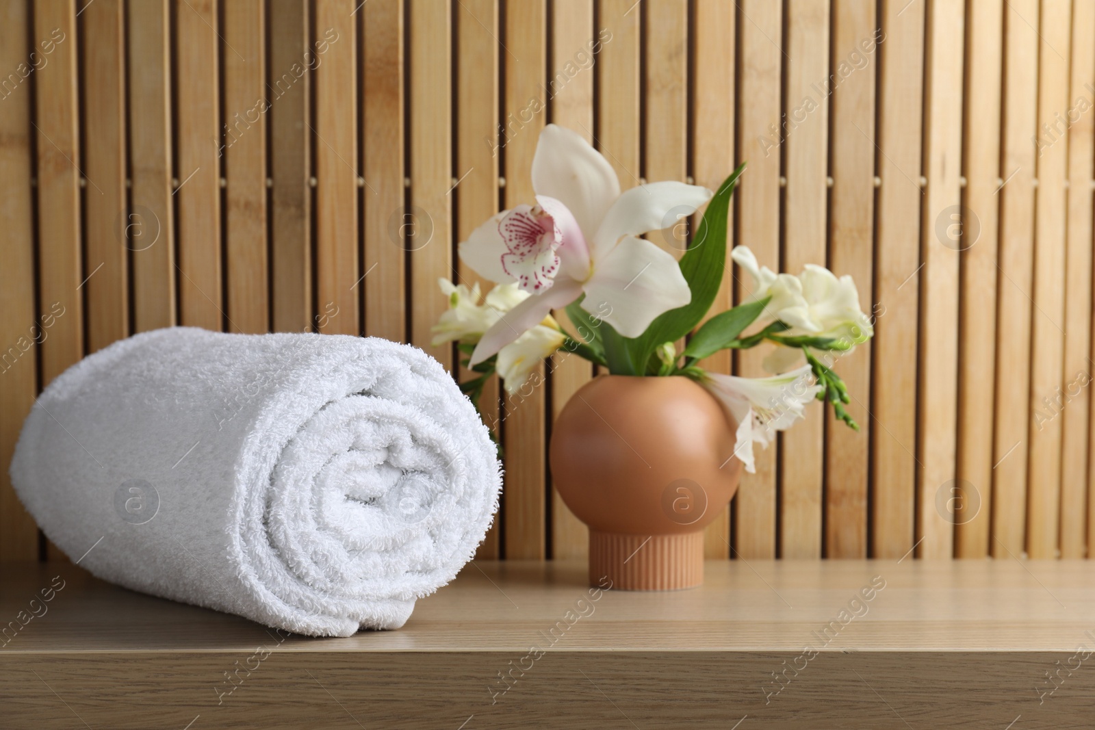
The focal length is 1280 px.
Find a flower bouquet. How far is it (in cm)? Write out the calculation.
Position in the image: (644, 348)
Edge pixels: (532, 161), (733, 492)
Span in pixels = √((733 − 532)² + (492 − 161)²) = 387 px
Physical span ≈ 21.1 cm
Depth = focal length × physical span ÷ span in pixels = 1280 × 21.1 ÷ 387 = 69.8 cm
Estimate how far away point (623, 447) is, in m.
0.687
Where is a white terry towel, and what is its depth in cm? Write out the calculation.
Position in the image: (264, 475)
Edge pixels: (18, 452), (497, 498)
Span in pixels = √((497 − 18)² + (498 − 452)²) = 481 px
Physical span ≈ 23.1 cm
Depth = focal length × physical span ÷ span in pixels = 1280 × 23.1 ÷ 481 = 61.5 cm
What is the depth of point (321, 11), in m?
0.783
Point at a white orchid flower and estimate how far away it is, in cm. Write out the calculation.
Position in the image: (583, 243)
Edge pixels: (473, 269), (710, 197)
Span in pixels = √((710 − 473)² + (269 − 197)²) = 248 px
Physical span ≈ 13.0 cm
Depth = focal length × physical span ÷ span in pixels = 1280 × 13.0 ÷ 248 = 67.1 cm
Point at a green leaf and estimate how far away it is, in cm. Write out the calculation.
Position in the image: (698, 280)
Edge pixels: (636, 374), (744, 164)
Span in pixels = √((744 − 636)² + (374 − 164)²) = 236 px
Physical span ≈ 12.8 cm
Depth = focal length × physical span ÷ span in pixels = 1280 × 12.8 ÷ 236 = 69.4 cm
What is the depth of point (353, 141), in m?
0.790
